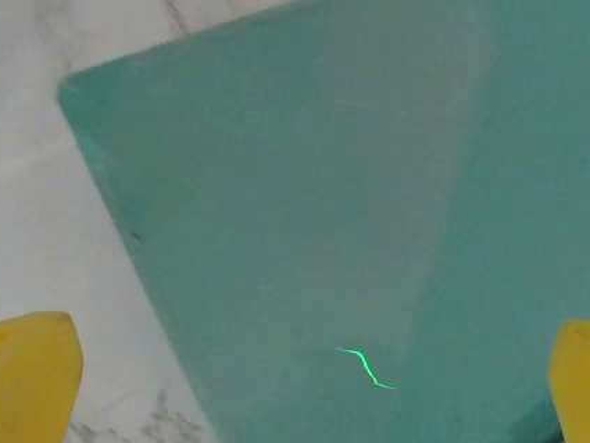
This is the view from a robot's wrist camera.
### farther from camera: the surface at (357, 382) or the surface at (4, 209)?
Seen from the camera, of the surface at (357, 382) and the surface at (4, 209) the further one is the surface at (357, 382).

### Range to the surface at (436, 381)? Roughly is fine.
The distance from the camera to the surface at (436, 381) is 27 centimetres.

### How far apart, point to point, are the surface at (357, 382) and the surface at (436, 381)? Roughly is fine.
The surface at (357, 382) and the surface at (436, 381) are 4 centimetres apart.

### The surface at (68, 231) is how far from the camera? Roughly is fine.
The distance between the lens and the surface at (68, 231) is 22 centimetres.

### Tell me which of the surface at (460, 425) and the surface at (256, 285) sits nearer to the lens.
Weighing the surface at (460, 425) against the surface at (256, 285) for camera distance, the nearer is the surface at (256, 285).

